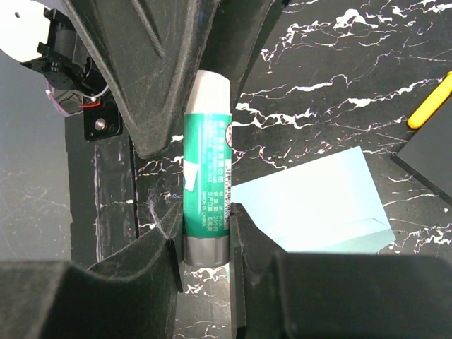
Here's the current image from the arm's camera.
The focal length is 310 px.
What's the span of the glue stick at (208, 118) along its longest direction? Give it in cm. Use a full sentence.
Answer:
In real life, the glue stick at (208, 118) is about 7.5 centimetres long.
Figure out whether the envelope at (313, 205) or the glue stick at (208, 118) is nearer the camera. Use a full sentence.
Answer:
From the camera's viewpoint, the closer of the glue stick at (208, 118) and the envelope at (313, 205) is the glue stick.
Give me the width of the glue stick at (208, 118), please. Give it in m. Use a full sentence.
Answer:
The true width of the glue stick at (208, 118) is 0.018 metres.
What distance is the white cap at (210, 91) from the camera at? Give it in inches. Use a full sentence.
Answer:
Looking through the camera, the white cap at (210, 91) is about 4.6 inches away.
